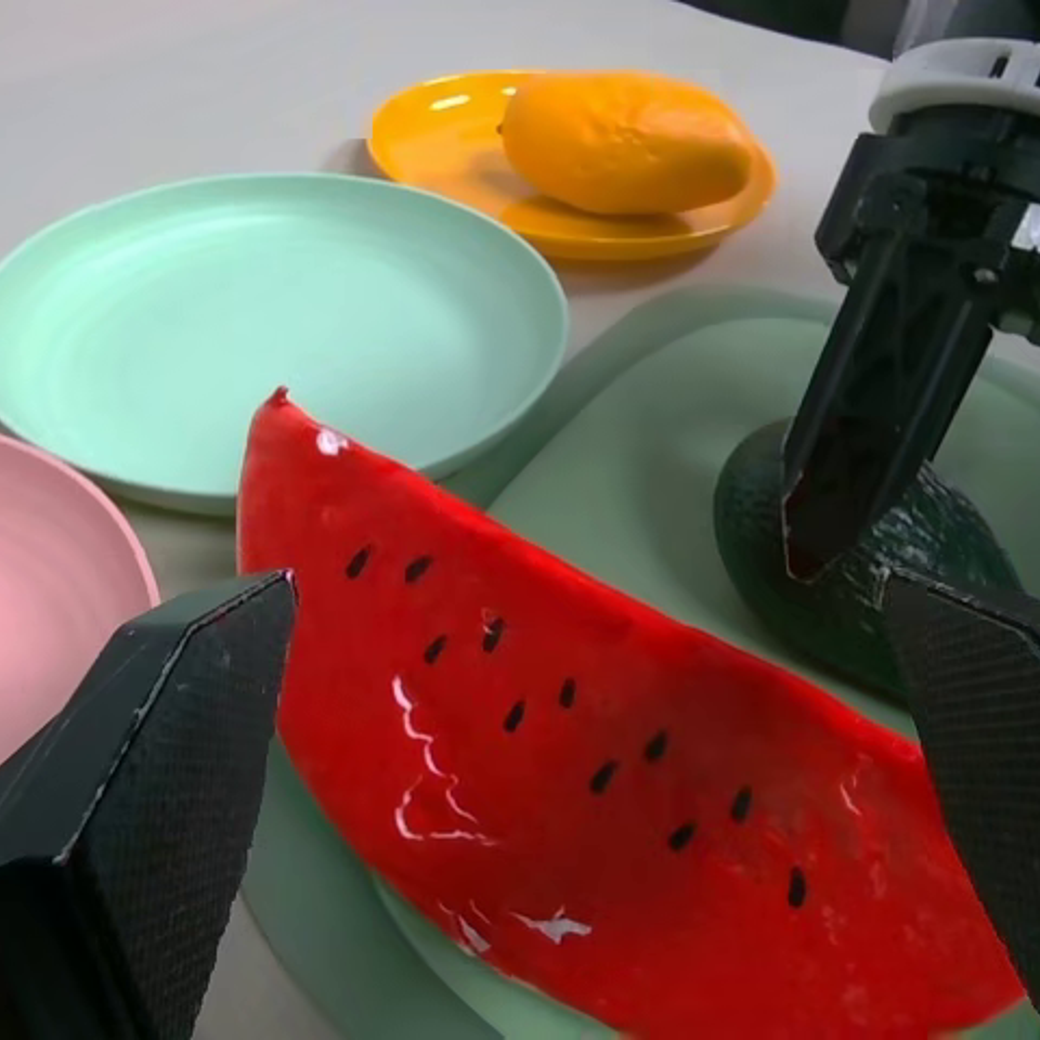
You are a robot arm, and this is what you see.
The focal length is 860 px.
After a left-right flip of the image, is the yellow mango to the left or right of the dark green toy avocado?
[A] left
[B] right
[B]
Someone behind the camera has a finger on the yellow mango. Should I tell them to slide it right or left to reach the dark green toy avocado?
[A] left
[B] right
[B]
